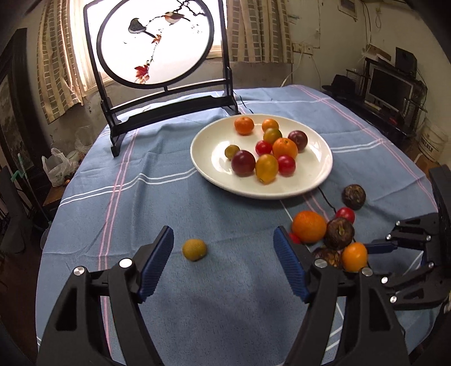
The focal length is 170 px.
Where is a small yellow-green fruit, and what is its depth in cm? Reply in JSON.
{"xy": [194, 249], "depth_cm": 18.1}
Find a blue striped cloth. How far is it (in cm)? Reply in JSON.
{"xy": [169, 183], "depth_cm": 28.7}
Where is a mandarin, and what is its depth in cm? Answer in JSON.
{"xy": [309, 226], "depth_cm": 17.4}
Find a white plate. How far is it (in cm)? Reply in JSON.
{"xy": [316, 180], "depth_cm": 23.5}
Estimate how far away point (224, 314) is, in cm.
14.0
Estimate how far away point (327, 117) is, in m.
0.438
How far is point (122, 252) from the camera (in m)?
0.193
